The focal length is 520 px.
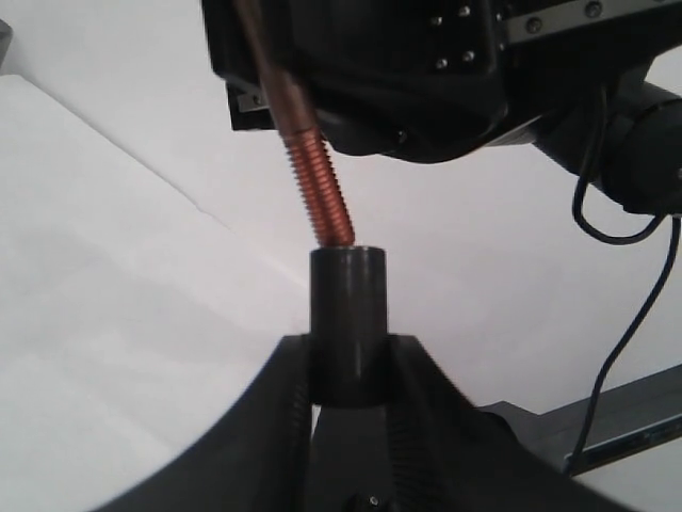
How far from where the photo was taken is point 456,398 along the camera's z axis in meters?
0.09

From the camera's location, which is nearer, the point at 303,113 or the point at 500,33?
the point at 303,113

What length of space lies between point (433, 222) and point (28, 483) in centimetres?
50.3

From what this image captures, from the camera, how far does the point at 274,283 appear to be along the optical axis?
70.7cm

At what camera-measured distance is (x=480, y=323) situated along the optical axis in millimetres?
724

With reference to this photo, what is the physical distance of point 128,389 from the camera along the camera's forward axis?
1.447 ft

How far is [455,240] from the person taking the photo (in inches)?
27.13

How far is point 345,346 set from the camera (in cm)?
10.8

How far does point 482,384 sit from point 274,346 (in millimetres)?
329

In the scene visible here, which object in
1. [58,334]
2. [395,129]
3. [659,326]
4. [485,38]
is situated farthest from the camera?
[659,326]

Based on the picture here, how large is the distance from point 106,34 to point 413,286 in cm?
52.8

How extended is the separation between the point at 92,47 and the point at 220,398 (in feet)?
1.66

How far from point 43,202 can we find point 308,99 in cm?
53.7

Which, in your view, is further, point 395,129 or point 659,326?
point 659,326

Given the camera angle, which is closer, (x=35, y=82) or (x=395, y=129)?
(x=395, y=129)

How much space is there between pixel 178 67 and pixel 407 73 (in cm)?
61.6

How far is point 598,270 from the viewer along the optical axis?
0.67 meters

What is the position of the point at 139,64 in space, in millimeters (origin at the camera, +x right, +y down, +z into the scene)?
(-268, -223, 702)

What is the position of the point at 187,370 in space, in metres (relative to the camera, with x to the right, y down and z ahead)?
(-0.145, 0.128, 0.494)

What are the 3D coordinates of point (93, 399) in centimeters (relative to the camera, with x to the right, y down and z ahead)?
(-19.4, 13.0, 41.6)

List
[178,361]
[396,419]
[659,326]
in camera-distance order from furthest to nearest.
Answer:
[659,326]
[178,361]
[396,419]

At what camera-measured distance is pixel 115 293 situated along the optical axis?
0.52 meters

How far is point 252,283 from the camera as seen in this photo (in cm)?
67.5
